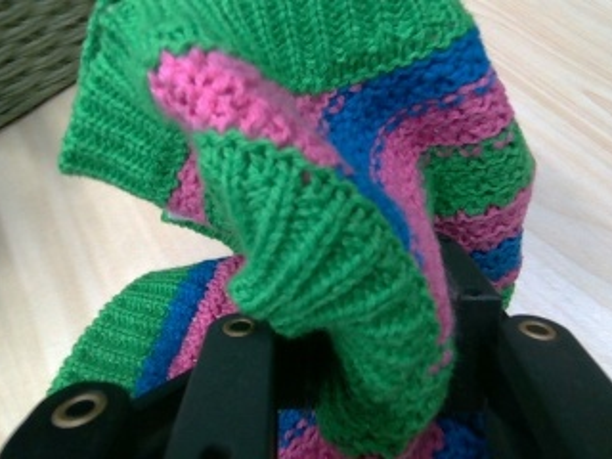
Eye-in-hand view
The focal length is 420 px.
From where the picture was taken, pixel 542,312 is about 176mm away.
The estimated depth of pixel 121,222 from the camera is 255mm.
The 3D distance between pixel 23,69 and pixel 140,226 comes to 156mm.
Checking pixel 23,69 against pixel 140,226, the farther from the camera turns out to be pixel 23,69.
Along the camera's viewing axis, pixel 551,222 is 190mm out.
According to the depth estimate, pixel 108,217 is 259mm from the camera.
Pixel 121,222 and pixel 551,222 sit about 236mm from each other.
